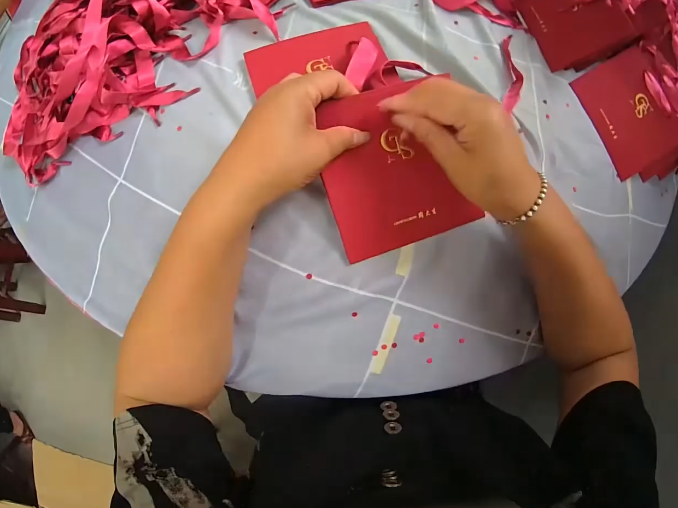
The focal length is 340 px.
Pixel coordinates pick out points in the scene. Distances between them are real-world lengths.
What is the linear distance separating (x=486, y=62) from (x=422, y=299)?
27.6 cm

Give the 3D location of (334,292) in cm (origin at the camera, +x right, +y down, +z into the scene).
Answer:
(-0.4, 3.4, 29.9)

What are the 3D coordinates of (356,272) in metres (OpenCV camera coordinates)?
(0.015, 0.017, 0.301)

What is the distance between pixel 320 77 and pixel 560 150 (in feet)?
0.94

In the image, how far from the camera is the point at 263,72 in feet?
0.98

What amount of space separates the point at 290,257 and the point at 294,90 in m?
0.15

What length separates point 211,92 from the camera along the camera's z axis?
0.30 meters

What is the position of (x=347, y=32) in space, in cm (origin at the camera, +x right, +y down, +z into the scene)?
(1.5, -23.5, 30.2)

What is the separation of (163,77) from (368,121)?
24.2cm

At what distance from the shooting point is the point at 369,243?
0.30 m

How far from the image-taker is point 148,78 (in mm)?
298

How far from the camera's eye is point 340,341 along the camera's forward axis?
0.977 ft

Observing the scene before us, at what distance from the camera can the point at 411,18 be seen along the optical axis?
0.31 metres

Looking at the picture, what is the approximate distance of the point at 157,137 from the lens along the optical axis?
11.85 inches

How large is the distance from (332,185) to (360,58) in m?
0.12

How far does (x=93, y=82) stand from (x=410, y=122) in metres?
0.32

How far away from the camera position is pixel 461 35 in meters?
0.32

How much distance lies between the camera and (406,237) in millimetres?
300
